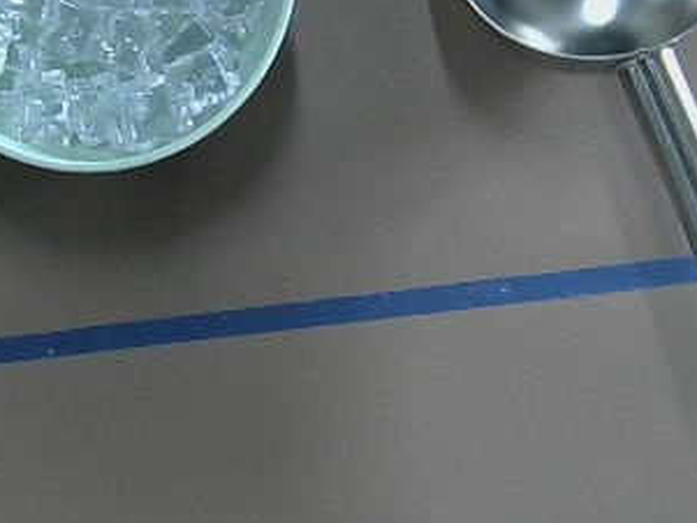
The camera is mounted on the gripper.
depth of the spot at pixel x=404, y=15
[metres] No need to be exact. 0.40 m
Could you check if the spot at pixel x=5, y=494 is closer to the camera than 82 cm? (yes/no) yes
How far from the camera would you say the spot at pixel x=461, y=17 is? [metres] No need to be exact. 0.40 m
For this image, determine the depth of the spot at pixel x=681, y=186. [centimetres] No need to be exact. 35 cm
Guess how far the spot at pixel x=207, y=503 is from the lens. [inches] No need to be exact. 16 in
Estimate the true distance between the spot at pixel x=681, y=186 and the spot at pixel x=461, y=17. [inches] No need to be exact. 4 in
